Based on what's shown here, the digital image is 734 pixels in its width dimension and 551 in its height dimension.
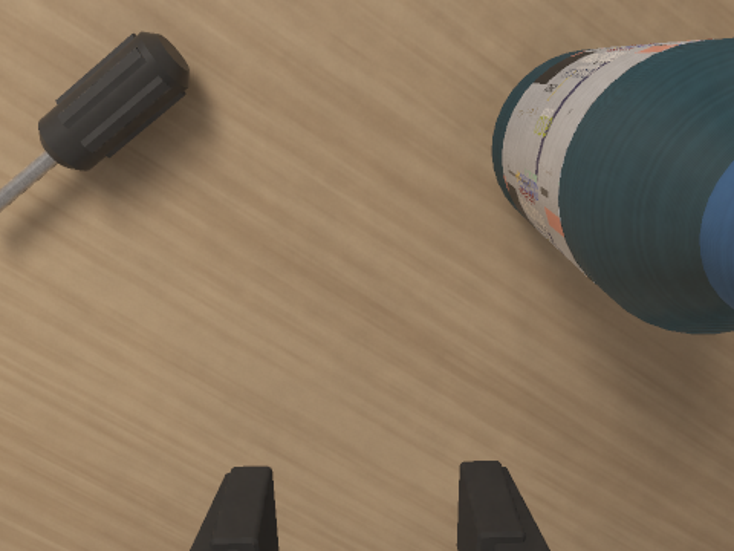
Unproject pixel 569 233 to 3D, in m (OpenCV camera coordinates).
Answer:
(0.037, -0.008, 0.118)

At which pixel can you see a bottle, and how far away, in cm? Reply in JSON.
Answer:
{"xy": [695, 182], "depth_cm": 9.2}

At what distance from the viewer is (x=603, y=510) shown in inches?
8.72

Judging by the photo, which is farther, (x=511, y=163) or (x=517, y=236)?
(x=517, y=236)

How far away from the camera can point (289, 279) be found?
0.640 ft

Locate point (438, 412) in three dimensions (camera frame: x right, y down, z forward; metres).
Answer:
(0.023, 0.045, 0.209)

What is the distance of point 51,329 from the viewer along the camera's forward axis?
20.0 cm

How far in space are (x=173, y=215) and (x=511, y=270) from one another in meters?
0.102

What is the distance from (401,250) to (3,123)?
119mm

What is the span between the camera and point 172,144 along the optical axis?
182 mm

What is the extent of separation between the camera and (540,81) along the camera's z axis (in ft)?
0.517

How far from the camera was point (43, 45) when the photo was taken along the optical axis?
6.85 inches

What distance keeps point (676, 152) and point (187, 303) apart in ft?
0.480

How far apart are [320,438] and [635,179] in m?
0.143

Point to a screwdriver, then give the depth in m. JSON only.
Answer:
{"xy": [100, 114], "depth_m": 0.162}

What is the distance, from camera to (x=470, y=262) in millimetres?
194

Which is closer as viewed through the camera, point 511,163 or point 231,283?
point 511,163

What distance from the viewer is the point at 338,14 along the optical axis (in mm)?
172
